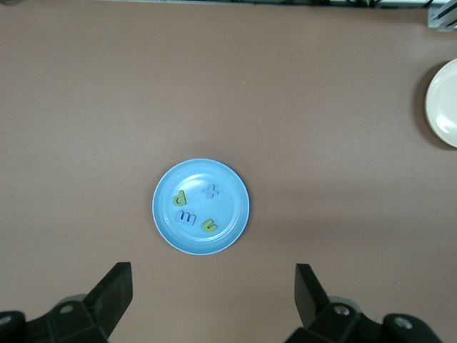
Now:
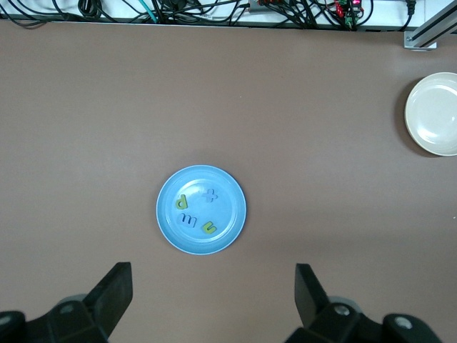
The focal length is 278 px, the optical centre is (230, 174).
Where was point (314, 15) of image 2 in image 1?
out of view
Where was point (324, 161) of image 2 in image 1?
[334, 154]
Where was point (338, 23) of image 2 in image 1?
[353, 0]
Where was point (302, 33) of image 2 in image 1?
[313, 11]
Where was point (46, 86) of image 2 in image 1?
[30, 71]
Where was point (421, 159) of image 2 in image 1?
[440, 153]
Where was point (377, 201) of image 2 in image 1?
[390, 197]
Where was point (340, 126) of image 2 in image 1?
[353, 116]
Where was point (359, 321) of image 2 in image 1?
on the gripper
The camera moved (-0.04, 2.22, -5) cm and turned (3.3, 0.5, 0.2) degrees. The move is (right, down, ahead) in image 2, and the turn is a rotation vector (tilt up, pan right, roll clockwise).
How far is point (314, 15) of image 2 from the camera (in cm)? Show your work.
In image 1: out of view, so can't triangulate
Depth by eye: about 66.9 cm
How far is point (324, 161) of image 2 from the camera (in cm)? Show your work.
In image 1: (334, 154)
Lens distortion: small
Without the rotation = (334, 154) rotated by (-3.3, -0.5, -0.2) degrees = (331, 170)
Parallax in y = 170 - 161 = 9 px, too small to triangulate
Depth by eye: about 65.8 cm
